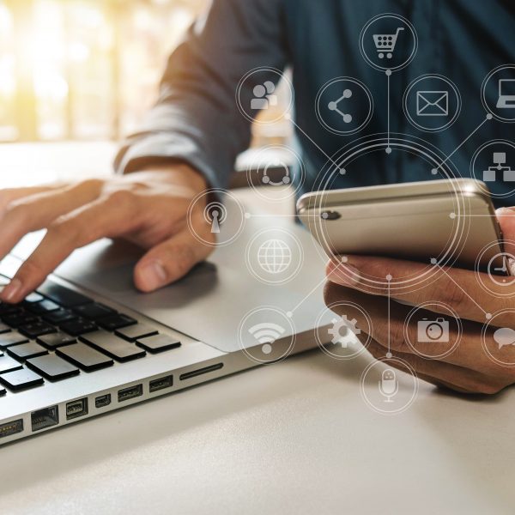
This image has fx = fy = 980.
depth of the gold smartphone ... 571 millimeters
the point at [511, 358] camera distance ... 623 millimeters
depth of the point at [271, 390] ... 646 millimeters
